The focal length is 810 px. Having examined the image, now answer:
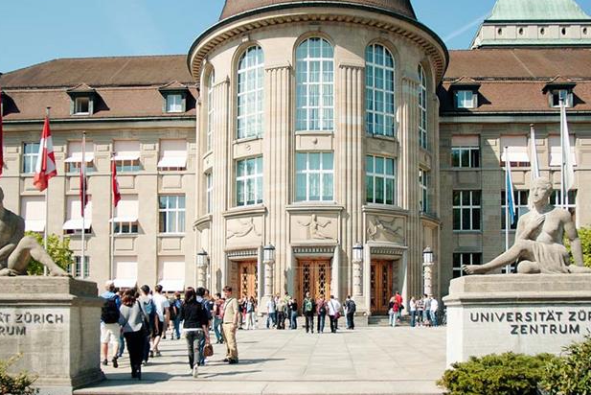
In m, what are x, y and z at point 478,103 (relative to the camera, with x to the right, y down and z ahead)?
(11.32, -5.84, 49.76)

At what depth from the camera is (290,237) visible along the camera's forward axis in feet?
124

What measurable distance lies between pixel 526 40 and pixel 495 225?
37.3m

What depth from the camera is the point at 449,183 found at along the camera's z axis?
48606mm

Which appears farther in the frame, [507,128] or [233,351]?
[507,128]

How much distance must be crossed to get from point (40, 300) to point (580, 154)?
40.7 m

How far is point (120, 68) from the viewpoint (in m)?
55.9

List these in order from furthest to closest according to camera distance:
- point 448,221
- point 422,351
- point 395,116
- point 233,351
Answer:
point 448,221 > point 395,116 > point 422,351 > point 233,351

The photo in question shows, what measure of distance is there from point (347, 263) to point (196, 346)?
22521mm

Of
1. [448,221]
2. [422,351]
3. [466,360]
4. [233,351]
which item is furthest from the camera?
[448,221]

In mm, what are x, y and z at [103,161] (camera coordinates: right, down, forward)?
(-11684, -2193, 49237)

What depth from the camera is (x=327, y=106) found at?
128 feet

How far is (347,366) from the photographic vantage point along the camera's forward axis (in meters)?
17.2

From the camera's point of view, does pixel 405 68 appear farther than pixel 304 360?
Yes

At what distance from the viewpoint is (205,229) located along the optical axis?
43.6m

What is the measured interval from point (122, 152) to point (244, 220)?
1347 cm

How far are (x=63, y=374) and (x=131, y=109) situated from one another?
37.8m

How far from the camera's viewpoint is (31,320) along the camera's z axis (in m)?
13.7

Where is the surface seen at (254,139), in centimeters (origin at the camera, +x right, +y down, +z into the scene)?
(-202, -284, 3945)

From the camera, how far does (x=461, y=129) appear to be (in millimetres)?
49089

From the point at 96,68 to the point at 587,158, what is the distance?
33.0 meters

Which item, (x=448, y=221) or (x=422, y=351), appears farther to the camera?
(x=448, y=221)

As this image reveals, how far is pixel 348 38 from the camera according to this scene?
39.2m
